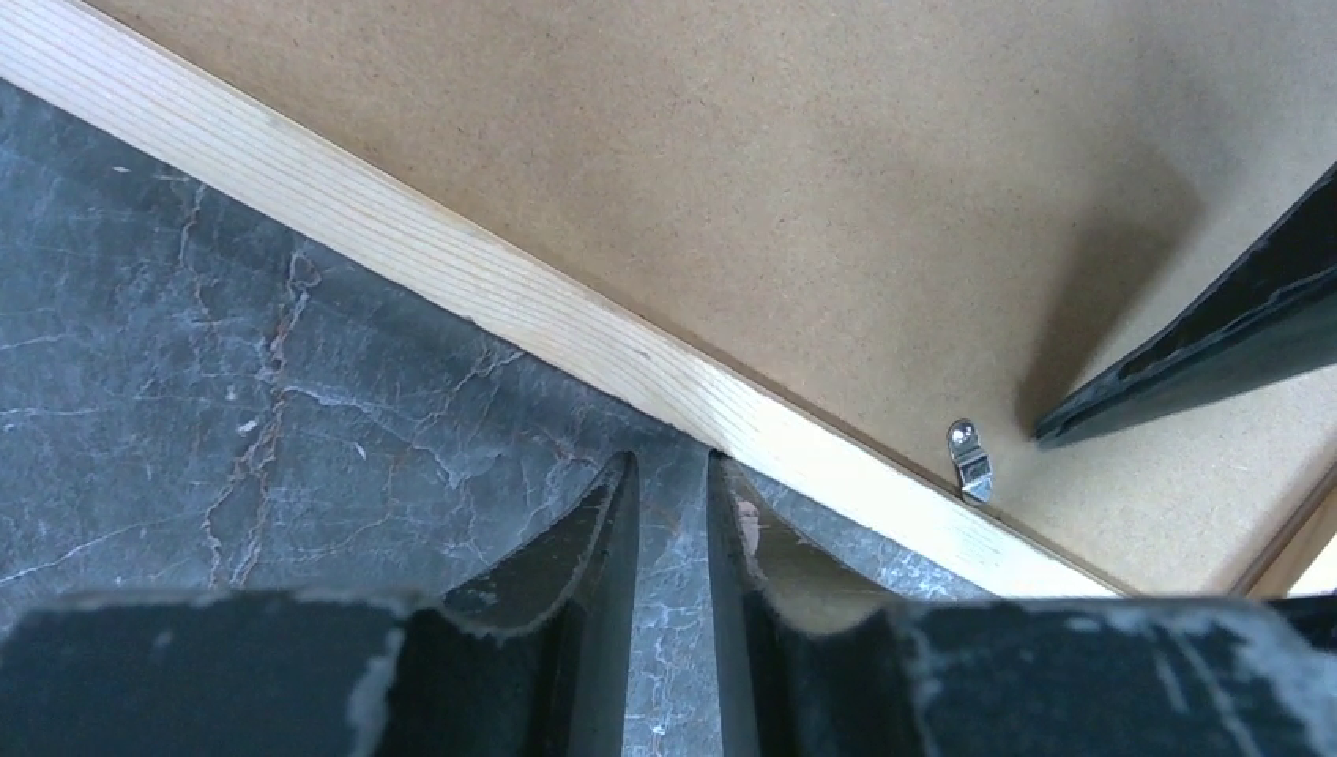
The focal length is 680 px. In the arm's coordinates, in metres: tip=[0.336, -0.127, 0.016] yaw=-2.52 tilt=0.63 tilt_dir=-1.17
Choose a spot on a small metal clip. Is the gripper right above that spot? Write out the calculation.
Small metal clip: at (972, 464)
Where the gripper would land: (665, 453)
Offset right in the image ≈ 0.075 m
Offset up in the image ≈ -0.006 m
Image right, in the arm's axes = (cos(yaw), sin(yaw)) = (cos(-2.52), sin(-2.52)) = (-0.813, -0.582)
Image up, in the arm's axes = (-sin(yaw), cos(yaw)) = (0.582, -0.813)
Move = offset right · image right + offset up · image up = 0.075 · (-0.813, -0.582) + (-0.006) · (0.582, -0.813) = (-0.064, -0.039) m
New position = tip + move = (0.336, -0.127) + (-0.064, -0.039) = (0.272, -0.166) m
Distance to move = √((-0.064)² + (-0.039)²) = 0.075 m
Lined up (within 0.02 m)? 0.075 ≥ 0.02, so no
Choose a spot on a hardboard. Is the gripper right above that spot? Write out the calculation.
Hardboard: at (912, 197)
Where the gripper would land: (665, 453)
Offset right in the image ≈ 0.052 m
Offset up in the image ≈ 0.057 m
Image right, in the arm's axes = (cos(yaw), sin(yaw)) = (cos(-2.52), sin(-2.52)) = (-0.813, -0.582)
Image up, in the arm's axes = (-sin(yaw), cos(yaw)) = (0.582, -0.813)
Move = offset right · image right + offset up · image up = 0.052 · (-0.813, -0.582) + 0.057 · (0.582, -0.813) = (-0.009, -0.077) m
New position = tip + move = (0.336, -0.127) + (-0.009, -0.077) = (0.327, -0.204) m
Distance to move = √((-0.009)² + (-0.077)²) = 0.078 m
Lined up (within 0.02 m)? 0.078 ≥ 0.02, so no
